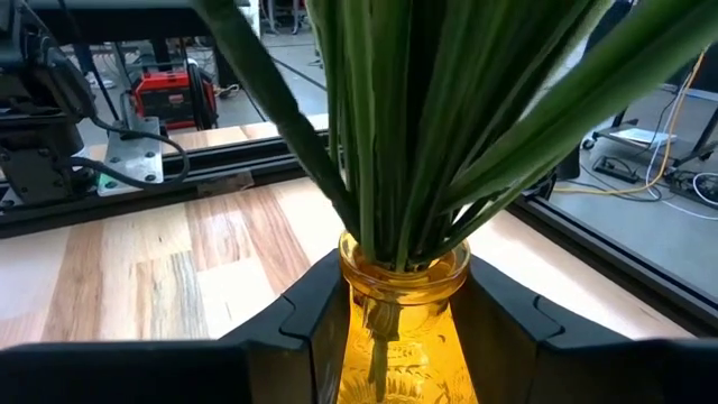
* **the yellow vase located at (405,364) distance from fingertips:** 3 centimetres
